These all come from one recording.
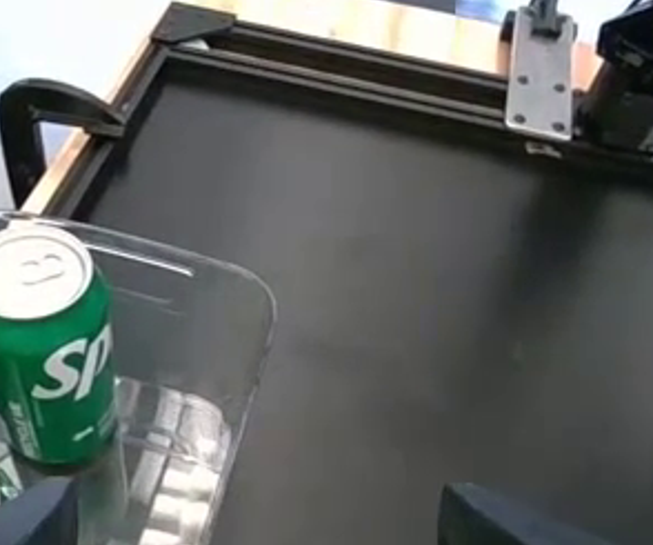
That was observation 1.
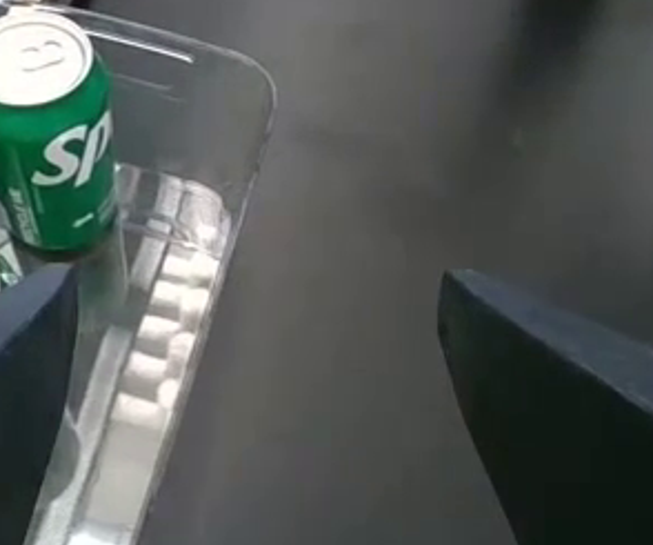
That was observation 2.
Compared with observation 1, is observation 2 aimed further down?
yes

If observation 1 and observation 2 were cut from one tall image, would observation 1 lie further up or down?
up

